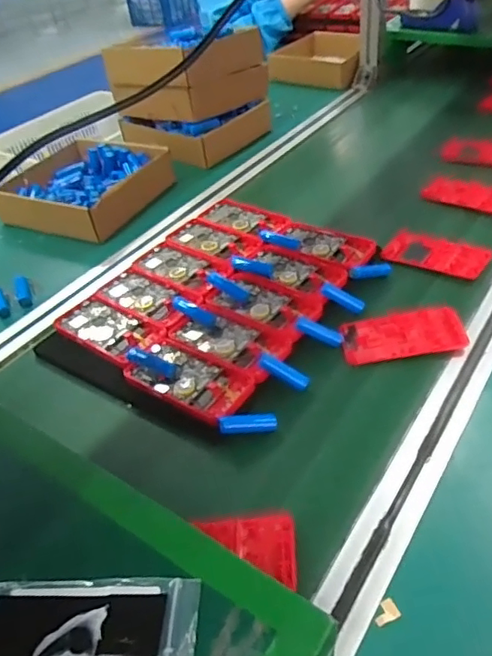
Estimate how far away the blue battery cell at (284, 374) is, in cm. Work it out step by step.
Edge pixels: (259, 357), (308, 387)
Real size ≈ 5.5 cm
Apparent size = sqrt((308 - 259)^2 + (387 - 357)^2) = 57 px
Focal length ≈ 560 px
Depth = focal length * real size / apparent size = 560 * 5.5 / 57 = 54.0 cm
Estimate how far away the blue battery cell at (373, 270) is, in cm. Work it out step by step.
Edge pixels: (349, 273), (392, 269)
Real size ≈ 5.1 cm
Apparent size = sqrt((392 - 349)^2 + (273 - 269)^2) = 43 px
Depth = focal length * real size / apparent size = 560 * 5.1 / 43 = 66.4 cm
